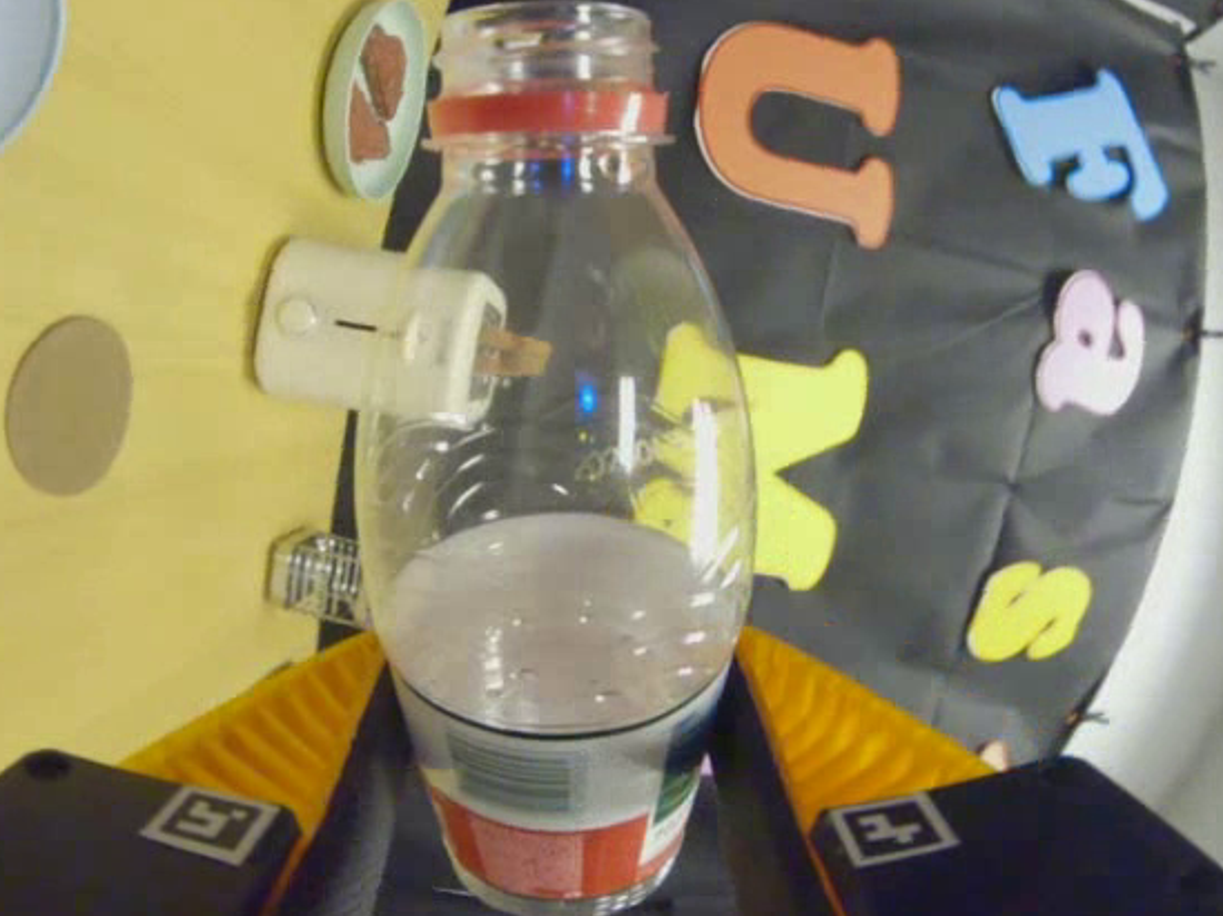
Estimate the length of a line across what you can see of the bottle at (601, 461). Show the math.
Physical span ≈ 5.5 cm
Endpoints: (357, 461), (749, 461)
Span in the image = 749 - 357 = 392 px
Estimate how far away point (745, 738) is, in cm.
9.9
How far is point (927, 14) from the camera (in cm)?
93.9
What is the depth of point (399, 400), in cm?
9.4
